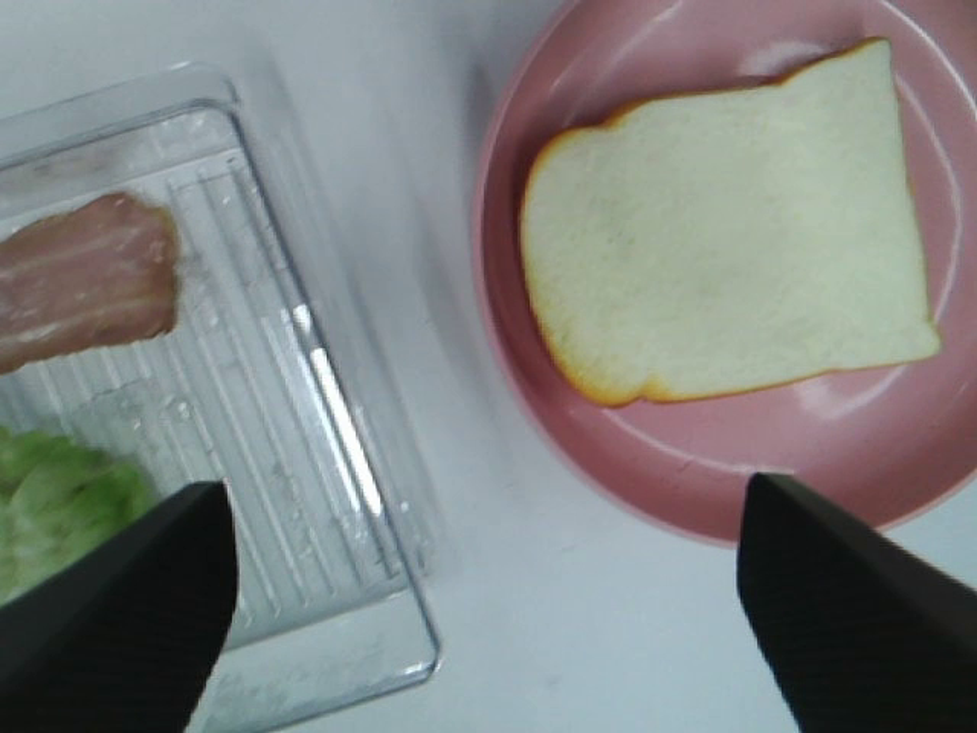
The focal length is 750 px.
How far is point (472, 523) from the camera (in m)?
0.281
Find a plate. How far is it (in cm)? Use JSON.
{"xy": [880, 439], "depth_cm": 27.8}
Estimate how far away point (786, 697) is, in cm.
10.2
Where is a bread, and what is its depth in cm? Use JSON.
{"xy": [721, 243], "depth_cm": 24.6}
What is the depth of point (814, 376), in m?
0.256
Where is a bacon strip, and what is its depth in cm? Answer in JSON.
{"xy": [86, 274], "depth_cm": 25.4}
